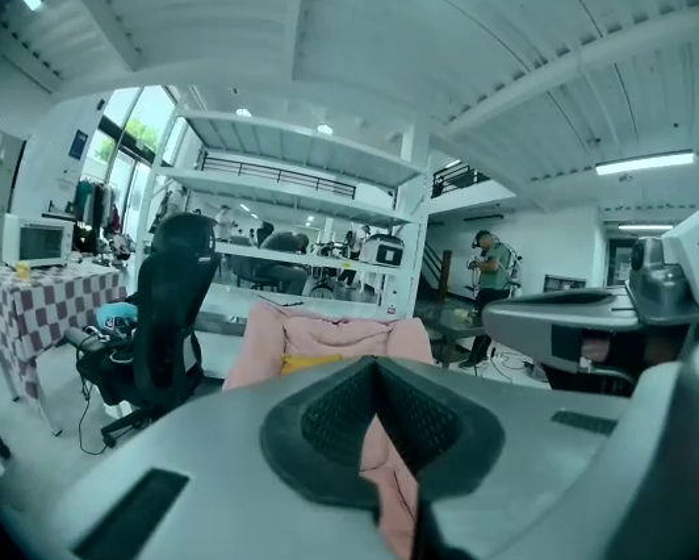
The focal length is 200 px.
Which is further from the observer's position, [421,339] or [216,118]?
[216,118]

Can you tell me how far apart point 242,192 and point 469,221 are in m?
5.255

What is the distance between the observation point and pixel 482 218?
4273mm

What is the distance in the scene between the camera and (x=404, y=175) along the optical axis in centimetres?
154.4

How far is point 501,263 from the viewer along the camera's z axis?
1.884 m

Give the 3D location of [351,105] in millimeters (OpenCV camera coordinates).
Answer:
(-29, -1797, 1624)

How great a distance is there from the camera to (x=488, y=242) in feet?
6.662

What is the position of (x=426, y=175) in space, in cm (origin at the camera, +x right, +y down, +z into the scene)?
(61.5, -85.0, 140.3)

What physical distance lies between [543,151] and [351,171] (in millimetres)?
2686

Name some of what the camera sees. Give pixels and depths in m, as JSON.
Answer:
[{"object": "person", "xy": [492, 278], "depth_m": 1.971}, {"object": "quilt", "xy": [330, 335], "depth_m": 0.681}]

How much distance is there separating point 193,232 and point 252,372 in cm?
56.0

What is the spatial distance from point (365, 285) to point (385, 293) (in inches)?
113.35

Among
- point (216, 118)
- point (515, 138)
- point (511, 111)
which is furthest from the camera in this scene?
point (515, 138)

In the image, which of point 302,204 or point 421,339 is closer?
point 421,339

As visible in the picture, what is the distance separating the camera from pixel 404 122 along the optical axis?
177.3 centimetres

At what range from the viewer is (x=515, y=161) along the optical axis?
2.064 metres

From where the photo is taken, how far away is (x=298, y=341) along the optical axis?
66.2cm

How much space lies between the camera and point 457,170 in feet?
14.163
